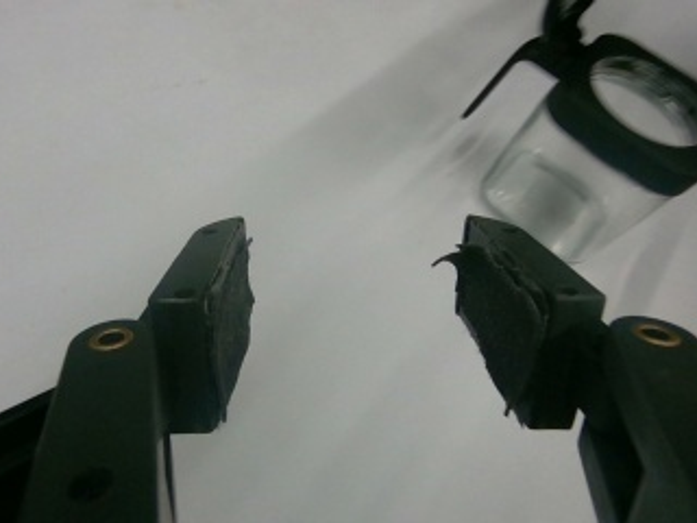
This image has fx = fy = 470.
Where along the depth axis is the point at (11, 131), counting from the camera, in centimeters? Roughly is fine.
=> 22 centimeters or so.
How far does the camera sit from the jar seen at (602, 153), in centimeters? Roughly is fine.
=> Close to 21 centimeters.
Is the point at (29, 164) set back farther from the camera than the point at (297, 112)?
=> no
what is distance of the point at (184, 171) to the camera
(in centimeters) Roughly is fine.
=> Approximately 24 centimeters.
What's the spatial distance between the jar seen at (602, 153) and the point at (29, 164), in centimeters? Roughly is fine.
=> That's roughly 26 centimeters.
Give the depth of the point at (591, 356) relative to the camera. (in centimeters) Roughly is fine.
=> The camera is 8 centimeters from the point at (591, 356).
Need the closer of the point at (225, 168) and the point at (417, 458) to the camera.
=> Should be the point at (417, 458).
